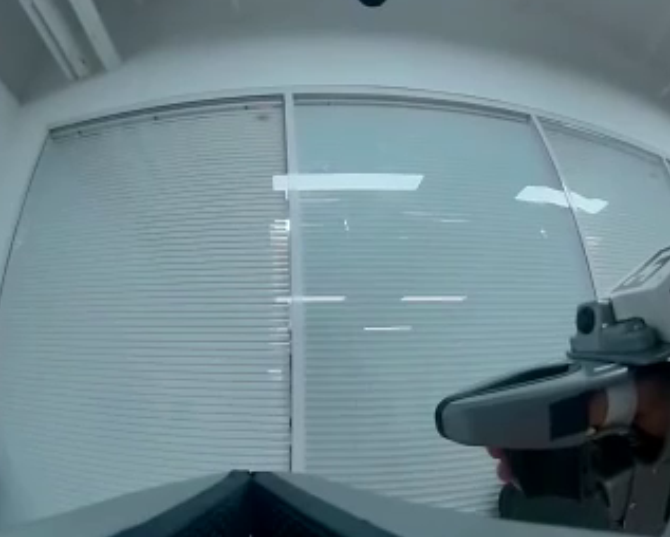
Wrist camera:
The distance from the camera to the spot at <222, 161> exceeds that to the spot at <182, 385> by 30 centimetres.
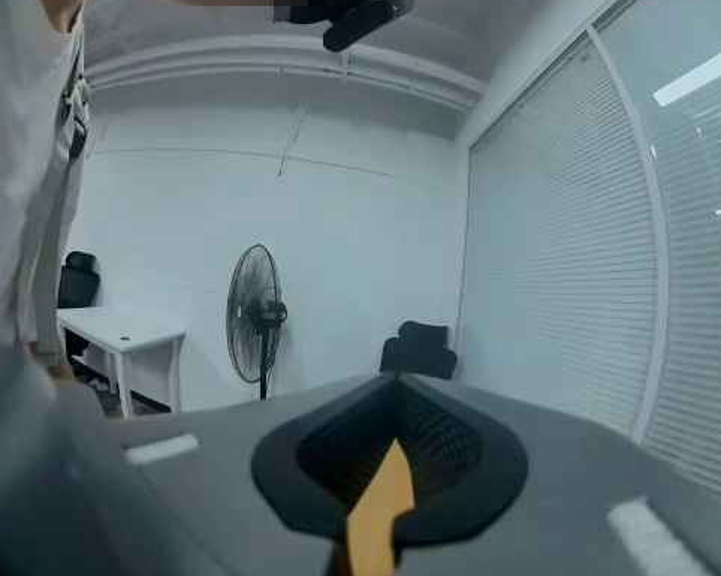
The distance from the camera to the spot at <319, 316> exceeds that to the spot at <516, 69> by 86 centimetres.
